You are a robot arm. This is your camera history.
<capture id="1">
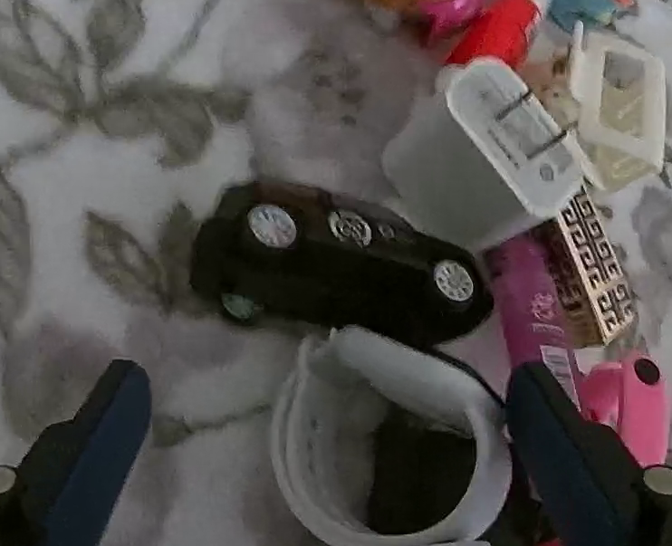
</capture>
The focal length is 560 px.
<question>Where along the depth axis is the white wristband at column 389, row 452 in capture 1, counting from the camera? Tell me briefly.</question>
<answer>Roughly 0.138 metres.</answer>
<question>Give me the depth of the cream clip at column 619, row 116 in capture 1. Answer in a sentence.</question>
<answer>The camera is 0.165 metres from the cream clip at column 619, row 116 in capture 1.</answer>
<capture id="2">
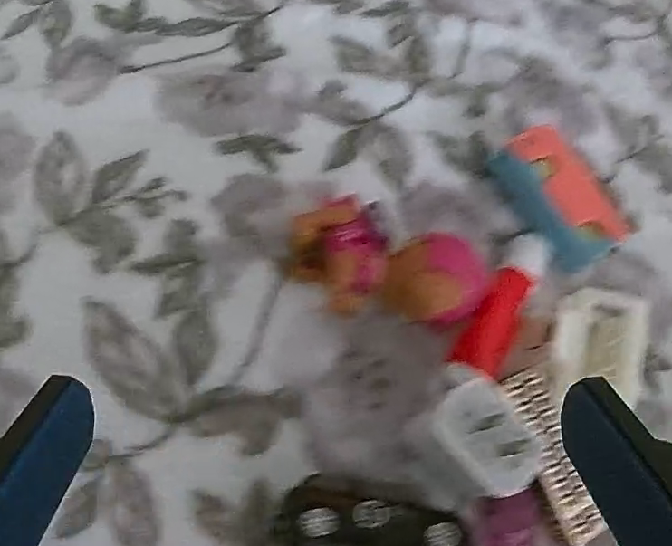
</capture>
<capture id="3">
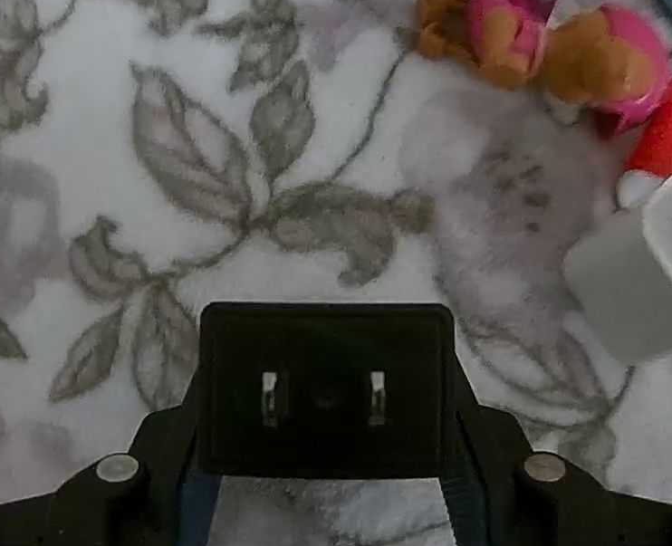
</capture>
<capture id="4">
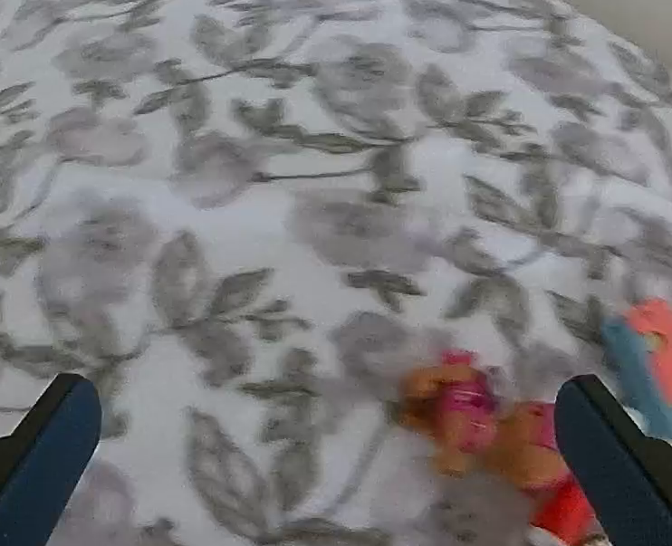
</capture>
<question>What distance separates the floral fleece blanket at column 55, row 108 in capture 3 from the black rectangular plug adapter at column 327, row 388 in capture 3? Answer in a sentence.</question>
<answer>That's roughly 0.124 metres.</answer>
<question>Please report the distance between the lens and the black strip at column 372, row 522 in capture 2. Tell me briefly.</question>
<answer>About 0.174 metres.</answer>
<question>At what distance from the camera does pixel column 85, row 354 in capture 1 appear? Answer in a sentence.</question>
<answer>It's about 0.128 metres away.</answer>
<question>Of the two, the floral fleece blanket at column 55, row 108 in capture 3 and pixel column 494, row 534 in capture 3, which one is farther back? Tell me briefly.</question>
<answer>The floral fleece blanket at column 55, row 108 in capture 3.</answer>
